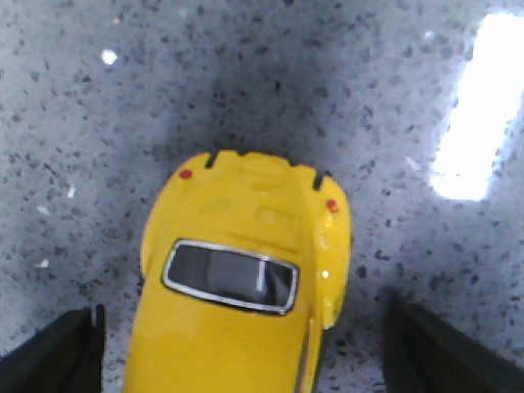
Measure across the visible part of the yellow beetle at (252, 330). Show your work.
True size ≈ 3.8 cm
Endpoints: (136, 315), (320, 339)
Apparent size = √((320 - 136)² + (339 - 315)²) = 186 px
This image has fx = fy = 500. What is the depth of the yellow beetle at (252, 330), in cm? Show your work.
Distance from the camera = focal length × true size / apparent size = 500 × 3.8 / 186 = 10.2 cm
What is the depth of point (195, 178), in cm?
10.7
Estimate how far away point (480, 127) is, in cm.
10.9
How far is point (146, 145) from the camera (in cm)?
12.7
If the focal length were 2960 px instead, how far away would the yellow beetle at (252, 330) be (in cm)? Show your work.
Distance from the camera = focal length × true size / apparent size = 2960 × 3.8 / 186 = 60.5 cm
